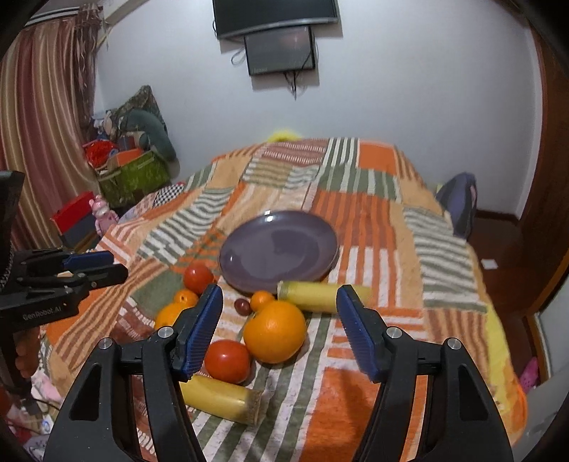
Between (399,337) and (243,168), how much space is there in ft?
1.940

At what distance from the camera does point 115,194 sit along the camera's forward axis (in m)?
1.305

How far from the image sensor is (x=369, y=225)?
37.3 centimetres

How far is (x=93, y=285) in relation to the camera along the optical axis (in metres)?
0.126

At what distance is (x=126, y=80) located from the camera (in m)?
1.160

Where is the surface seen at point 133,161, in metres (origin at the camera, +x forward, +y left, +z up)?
(1.254, 1.028, 0.530)

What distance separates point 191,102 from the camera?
49.85 inches

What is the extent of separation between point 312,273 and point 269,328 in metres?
0.127

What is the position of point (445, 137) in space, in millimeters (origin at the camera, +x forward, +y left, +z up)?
(1018, -1086, 644)

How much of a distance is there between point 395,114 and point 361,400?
1.416 metres

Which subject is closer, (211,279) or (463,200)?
(211,279)

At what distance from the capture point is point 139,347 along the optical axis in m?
0.063

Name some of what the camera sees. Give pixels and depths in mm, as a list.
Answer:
- yellow corn cob (221, 398): 146 mm
- small dark-red fruit (243, 306): 265 mm
- red tomato (228, 361): 179 mm

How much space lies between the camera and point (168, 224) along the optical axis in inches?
18.09

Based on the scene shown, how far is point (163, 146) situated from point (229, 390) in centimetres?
170.2

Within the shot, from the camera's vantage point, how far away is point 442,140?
1039 millimetres

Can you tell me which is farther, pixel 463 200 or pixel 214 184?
pixel 463 200

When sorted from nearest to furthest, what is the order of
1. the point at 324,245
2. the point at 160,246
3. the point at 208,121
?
1. the point at 324,245
2. the point at 160,246
3. the point at 208,121
